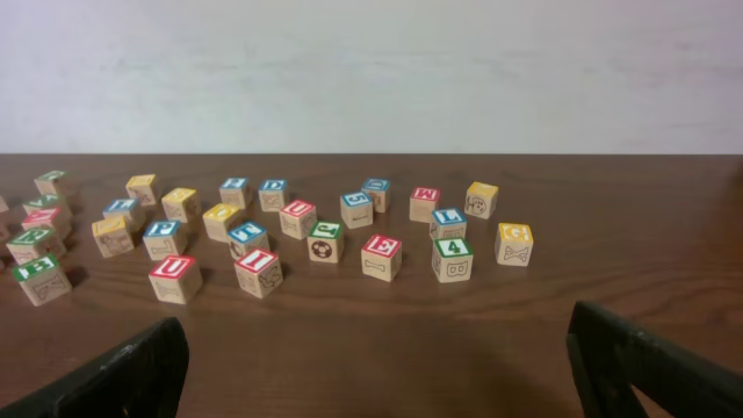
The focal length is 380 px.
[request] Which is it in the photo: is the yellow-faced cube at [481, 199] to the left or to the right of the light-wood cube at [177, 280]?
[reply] right
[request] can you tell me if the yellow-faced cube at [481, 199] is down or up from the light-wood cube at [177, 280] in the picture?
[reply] up
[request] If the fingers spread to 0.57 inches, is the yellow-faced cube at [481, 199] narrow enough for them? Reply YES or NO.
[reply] NO
